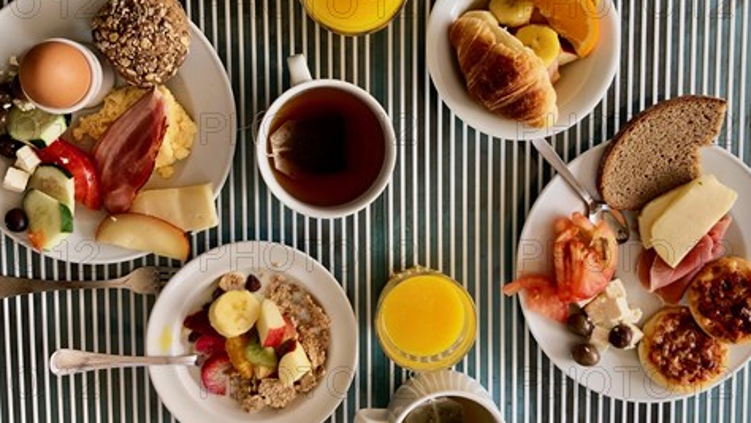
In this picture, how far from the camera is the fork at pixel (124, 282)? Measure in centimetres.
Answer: 100.7cm
